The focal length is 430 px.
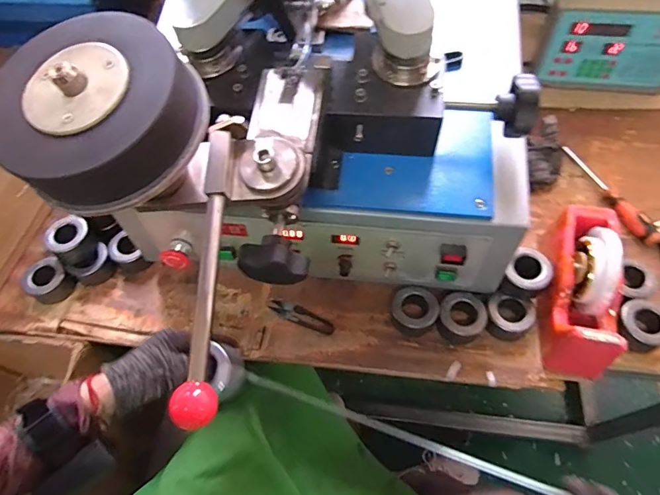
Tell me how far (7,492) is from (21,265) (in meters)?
0.400

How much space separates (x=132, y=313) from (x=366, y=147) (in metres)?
0.411

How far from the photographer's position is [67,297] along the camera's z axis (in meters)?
0.647

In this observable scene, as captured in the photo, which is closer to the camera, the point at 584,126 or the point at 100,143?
the point at 100,143

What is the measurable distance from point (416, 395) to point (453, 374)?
2.132 ft

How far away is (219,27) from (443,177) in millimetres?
286

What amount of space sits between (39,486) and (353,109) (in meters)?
0.466

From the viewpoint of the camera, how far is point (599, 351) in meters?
0.500

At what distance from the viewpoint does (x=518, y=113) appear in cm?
43.8

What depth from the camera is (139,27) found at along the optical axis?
0.293 metres

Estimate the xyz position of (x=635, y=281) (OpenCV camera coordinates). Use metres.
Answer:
(0.412, 0.046, 0.586)

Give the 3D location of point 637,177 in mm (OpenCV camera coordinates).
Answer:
(500, -115, 708)

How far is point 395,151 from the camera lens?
49.9cm

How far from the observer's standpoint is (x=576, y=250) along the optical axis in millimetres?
552

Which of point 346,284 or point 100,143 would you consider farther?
point 346,284

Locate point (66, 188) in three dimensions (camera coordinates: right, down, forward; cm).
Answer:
(-16.6, -3.7, 27.4)

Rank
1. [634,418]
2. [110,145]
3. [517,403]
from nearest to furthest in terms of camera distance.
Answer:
[110,145] < [634,418] < [517,403]

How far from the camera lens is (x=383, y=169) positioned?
0.493 metres

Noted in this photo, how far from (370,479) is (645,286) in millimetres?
494

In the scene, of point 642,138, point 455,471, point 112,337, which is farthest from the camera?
point 455,471

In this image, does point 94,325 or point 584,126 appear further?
point 584,126

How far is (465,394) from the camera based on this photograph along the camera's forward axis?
115.6 cm

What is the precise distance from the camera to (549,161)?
2.270ft
